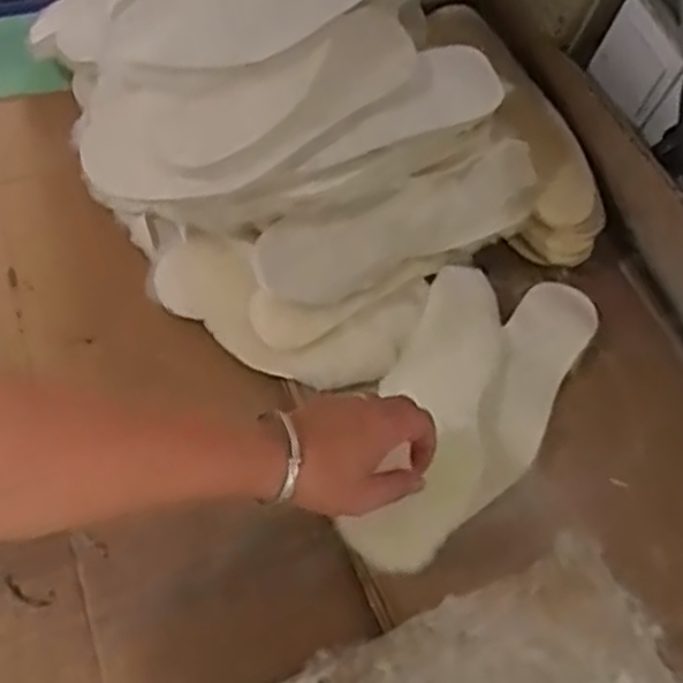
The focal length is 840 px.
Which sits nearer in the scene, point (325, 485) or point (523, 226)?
point (325, 485)

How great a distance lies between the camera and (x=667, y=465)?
0.72m

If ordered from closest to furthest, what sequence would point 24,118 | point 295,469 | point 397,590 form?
point 295,469, point 397,590, point 24,118

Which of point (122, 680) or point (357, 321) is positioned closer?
point (122, 680)

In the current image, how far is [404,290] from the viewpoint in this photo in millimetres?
701

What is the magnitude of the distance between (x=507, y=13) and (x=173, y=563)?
526 millimetres

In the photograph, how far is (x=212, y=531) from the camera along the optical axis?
597 millimetres

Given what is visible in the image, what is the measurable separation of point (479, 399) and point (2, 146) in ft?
1.58

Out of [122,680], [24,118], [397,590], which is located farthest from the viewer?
[24,118]

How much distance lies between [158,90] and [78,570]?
0.34 metres

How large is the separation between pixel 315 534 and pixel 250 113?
0.990 ft

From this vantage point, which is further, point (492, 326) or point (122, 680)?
point (492, 326)

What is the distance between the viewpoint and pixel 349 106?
627 millimetres

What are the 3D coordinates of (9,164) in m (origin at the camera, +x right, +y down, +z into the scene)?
(-0.302, -0.162, 0.740)

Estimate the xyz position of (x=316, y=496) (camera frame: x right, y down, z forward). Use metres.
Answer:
(-0.016, 0.093, 0.501)

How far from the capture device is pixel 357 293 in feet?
2.22

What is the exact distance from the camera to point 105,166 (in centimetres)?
58.6

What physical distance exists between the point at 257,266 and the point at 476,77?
23.3 centimetres

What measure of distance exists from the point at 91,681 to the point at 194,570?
9.9cm

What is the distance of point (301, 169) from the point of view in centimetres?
61.7

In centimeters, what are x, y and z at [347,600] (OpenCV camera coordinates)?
(0.3, 18.0, 58.6)

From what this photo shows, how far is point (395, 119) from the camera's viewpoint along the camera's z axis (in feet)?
2.15

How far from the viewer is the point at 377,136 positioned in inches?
25.59
